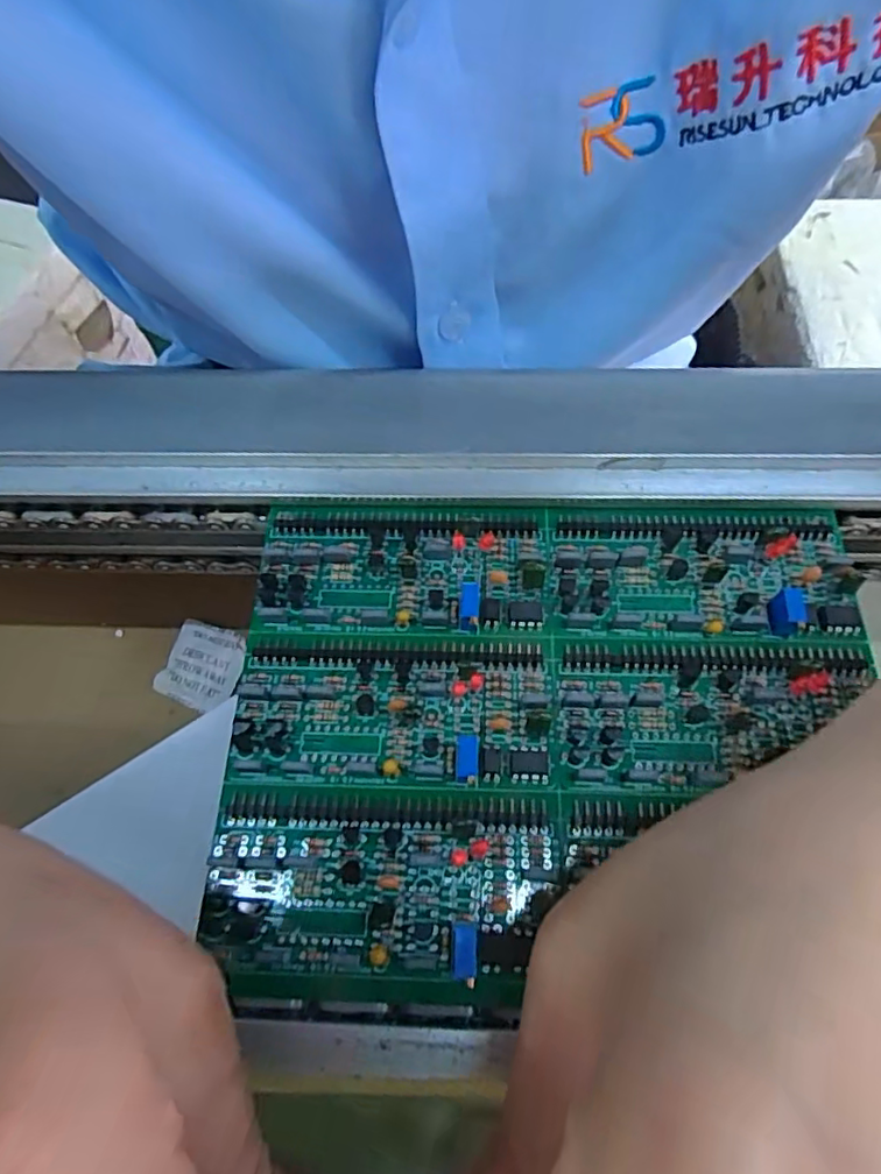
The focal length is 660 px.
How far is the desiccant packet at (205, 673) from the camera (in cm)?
28.0
